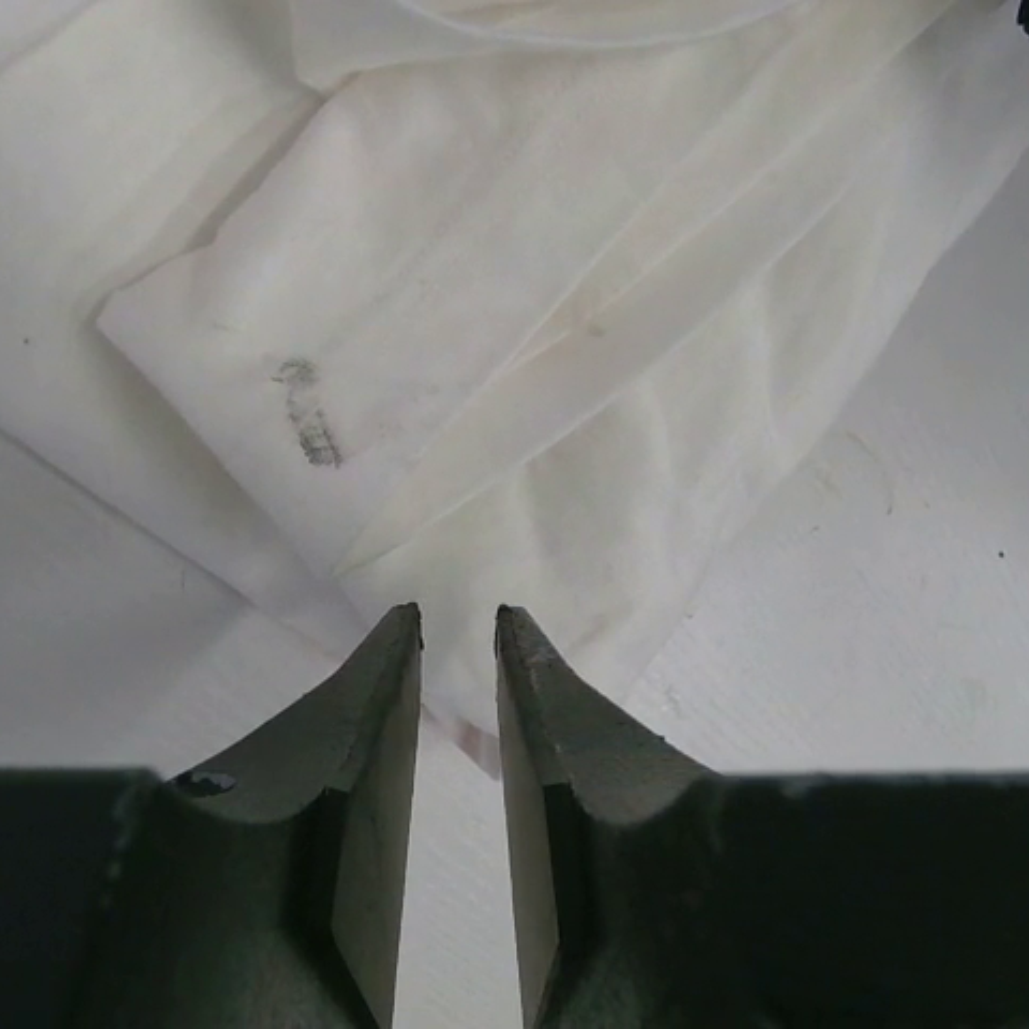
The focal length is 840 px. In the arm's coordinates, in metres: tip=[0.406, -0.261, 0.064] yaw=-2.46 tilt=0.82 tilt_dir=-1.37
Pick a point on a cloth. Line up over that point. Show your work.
Cloth: pixel (526, 305)
Going straight down, the gripper lands at: (432, 609)
Error right in the image ≈ 0.016 m
Error up in the image ≈ 0.056 m
Image right, in the arm's axes = (cos(yaw), sin(yaw)) = (cos(-2.46), sin(-2.46)) = (-0.777, -0.630)
Image up, in the arm's axes = (-sin(yaw), cos(yaw)) = (0.630, -0.777)
Move = error right × image right + error up × image up = 0.016 × (-0.777, -0.630) + 0.056 × (0.630, -0.777) = (0.023, -0.054) m
Target = tip + move = (0.406, -0.261) + (0.023, -0.054) = (0.429, -0.315) m
Distance to move = √(0.023² + (-0.054)²) = 0.059 m
Lined up before the move (within 0.02 m)? 0.059 ≥ 0.02, so no
